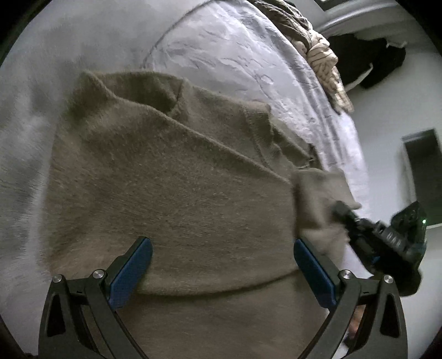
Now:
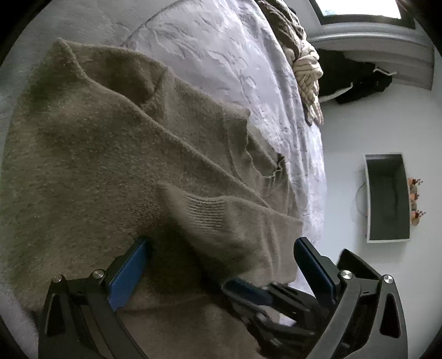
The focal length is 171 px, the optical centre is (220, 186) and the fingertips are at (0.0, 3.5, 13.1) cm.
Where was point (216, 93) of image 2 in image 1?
[235, 94]
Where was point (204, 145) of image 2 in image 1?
[231, 140]
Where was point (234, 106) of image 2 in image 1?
[254, 103]
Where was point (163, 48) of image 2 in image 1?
[177, 63]
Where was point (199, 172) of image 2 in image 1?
[228, 164]
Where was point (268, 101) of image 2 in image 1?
[289, 95]
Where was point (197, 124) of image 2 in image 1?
[221, 123]
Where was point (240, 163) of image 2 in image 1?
[270, 155]
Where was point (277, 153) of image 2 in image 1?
[307, 143]
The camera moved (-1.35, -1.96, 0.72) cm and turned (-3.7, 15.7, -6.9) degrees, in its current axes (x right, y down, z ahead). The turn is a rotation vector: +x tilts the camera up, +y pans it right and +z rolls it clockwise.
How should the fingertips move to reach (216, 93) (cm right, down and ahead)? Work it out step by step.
Match in image 1: (235, 94)
Lens distortion: too large to triangulate
Estimated depth: about 17.0 cm
Right of the camera: about -0.5 cm
Down from the camera: about -10.4 cm
Offset = (right, down, depth) - fingertips = (-0.5, -10.4, 17.0) - (0.0, 3.5, 13.1) = (-0.5, -13.9, 3.9) cm
Would closing now pinch that exact spot? no
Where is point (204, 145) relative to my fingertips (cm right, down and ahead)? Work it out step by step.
Match in image 1: (231, 140)
Lens distortion: small
With the camera's turn undone = (231, 140) rotated by (3.7, -15.7, 6.9) degrees = (190, 126)
Shift in y = 126 - 145 = -19 px
Pixels from centre = 126 - 186 = -60 px
Depth = (focal length * move down - pixels from centre * move ahead) / shift = (171 * (-1.96) - (-60) * 0.72) / (-19) = (-335.16 - (-43.2)) / (-19) = -291.96 / (-19) = 15.4 cm
Right of the camera = (x - centre x) * depth / focal length = (204 - 220) * 15.4 / 171 = -1.4 cm
Down from the camera = (y - centre y) * depth / focal length = (145 - 186) * 15.4 / 171 = -3.7 cm
Offset = (right, down, depth) - fingertips = (-1.4, -3.7, 15.4) - (0.0, 3.5, 13.1) = (-1.4, -7.2, 2.3) cm
Would closing now pinch that exact spot? no
